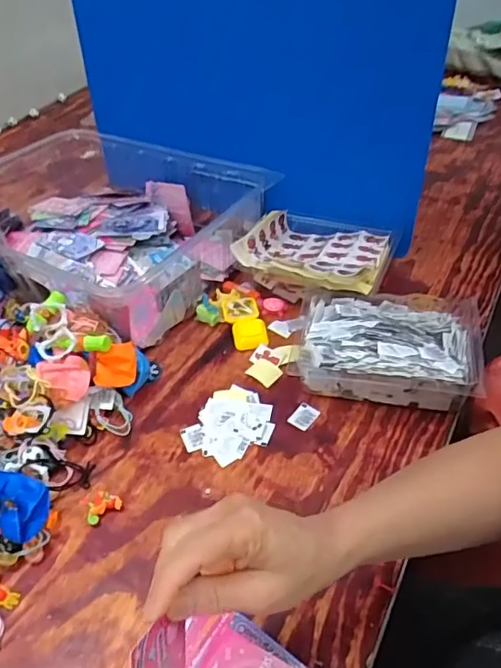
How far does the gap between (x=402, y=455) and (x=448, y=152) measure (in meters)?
0.76

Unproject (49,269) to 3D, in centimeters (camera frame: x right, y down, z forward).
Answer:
(-24.7, -7.9, 64.5)

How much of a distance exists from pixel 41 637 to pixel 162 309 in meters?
0.38

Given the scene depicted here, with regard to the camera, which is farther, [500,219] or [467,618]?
[500,219]

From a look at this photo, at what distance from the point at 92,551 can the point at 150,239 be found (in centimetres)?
48.0

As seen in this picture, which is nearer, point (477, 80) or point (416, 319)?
point (416, 319)

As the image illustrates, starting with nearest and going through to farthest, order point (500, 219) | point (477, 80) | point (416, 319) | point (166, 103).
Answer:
point (416, 319) < point (166, 103) < point (500, 219) < point (477, 80)

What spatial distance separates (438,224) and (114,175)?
61.1cm

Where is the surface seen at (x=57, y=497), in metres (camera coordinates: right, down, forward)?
(-0.197, 0.167, 0.537)

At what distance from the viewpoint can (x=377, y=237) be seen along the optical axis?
760 millimetres

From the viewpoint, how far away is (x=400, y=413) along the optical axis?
0.59 meters

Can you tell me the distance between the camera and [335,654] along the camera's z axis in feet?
1.39

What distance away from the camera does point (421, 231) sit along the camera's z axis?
87.0cm

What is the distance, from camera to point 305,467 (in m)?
0.55

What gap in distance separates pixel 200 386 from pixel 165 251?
0.866ft

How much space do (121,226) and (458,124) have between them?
773 mm

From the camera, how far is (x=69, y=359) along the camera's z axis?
608mm

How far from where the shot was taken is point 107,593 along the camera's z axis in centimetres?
46.5

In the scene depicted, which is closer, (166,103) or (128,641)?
(128,641)

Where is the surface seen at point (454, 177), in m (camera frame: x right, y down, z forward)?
(0.386, -0.296, 0.995)

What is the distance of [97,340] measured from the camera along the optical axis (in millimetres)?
612

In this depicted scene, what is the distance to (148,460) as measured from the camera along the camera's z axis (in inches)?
22.35

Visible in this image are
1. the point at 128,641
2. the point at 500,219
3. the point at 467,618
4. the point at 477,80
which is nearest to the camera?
the point at 128,641
